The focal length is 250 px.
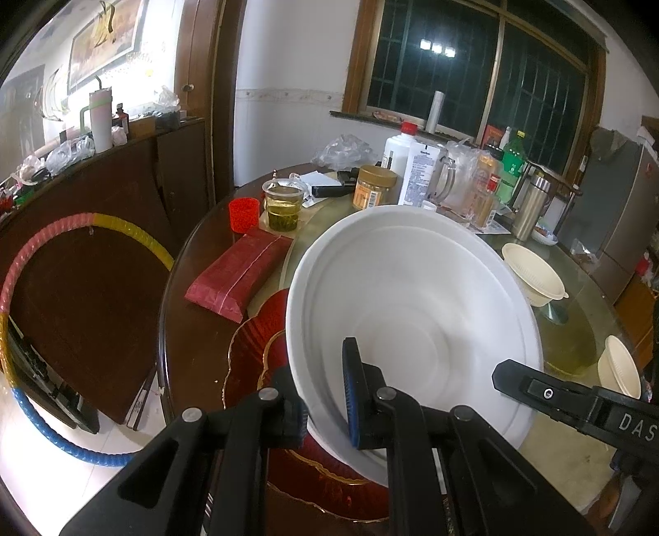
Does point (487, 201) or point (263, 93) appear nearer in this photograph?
point (487, 201)

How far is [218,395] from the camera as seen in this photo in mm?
209

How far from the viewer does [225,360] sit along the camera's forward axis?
239 mm

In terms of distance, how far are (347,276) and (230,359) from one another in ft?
0.315

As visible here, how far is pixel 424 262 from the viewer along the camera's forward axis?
0.515ft

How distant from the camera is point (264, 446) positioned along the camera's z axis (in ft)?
0.204

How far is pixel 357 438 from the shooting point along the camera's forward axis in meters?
0.068

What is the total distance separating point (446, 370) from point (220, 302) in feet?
0.801

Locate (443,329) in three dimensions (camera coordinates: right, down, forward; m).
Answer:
(0.081, 0.035, 0.160)

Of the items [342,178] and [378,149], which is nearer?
[342,178]

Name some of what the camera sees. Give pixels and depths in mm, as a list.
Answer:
- white plate (412, 297): 162 mm
- red cup (244, 214): 404 mm

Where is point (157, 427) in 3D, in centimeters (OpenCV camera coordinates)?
(-67.4, 59.2, 71.2)

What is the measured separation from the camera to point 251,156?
167.0 centimetres

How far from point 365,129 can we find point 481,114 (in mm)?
861

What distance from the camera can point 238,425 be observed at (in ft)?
0.211

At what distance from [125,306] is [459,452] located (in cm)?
106.2

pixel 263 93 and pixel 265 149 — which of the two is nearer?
pixel 263 93

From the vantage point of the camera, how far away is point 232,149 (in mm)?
1468
